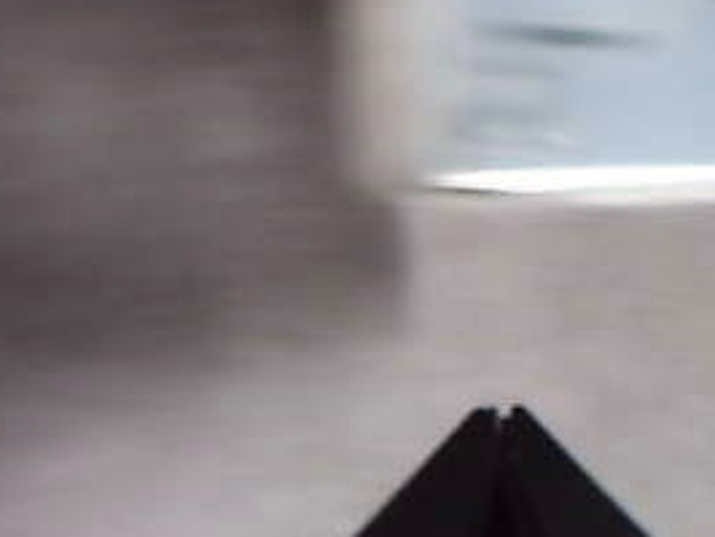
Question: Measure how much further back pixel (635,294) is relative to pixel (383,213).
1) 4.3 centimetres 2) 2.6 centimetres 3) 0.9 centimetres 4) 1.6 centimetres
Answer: 2

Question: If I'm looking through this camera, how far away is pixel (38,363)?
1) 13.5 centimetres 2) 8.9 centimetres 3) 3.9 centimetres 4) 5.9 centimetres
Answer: 1

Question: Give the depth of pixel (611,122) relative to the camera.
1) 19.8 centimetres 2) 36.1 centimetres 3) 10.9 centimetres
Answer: 3

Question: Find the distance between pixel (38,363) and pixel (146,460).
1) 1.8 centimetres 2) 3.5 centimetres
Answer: 1

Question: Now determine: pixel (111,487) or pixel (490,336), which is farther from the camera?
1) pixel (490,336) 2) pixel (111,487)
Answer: 1

